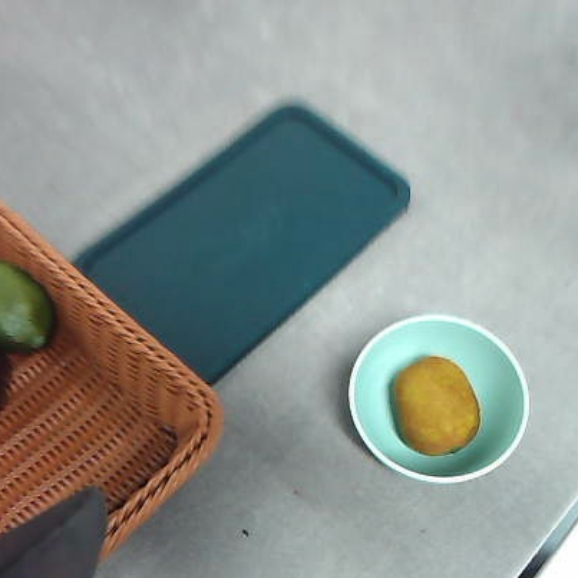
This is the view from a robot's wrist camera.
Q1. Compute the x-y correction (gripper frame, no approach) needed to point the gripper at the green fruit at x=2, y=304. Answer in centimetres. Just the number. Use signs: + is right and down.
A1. (-24.1, 6.1)

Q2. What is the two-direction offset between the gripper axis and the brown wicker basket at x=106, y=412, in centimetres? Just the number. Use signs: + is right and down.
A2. (-17.6, 14.0)

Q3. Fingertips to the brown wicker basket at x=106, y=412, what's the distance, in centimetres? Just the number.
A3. 39.1

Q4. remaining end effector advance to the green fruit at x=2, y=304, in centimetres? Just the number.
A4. 32.8

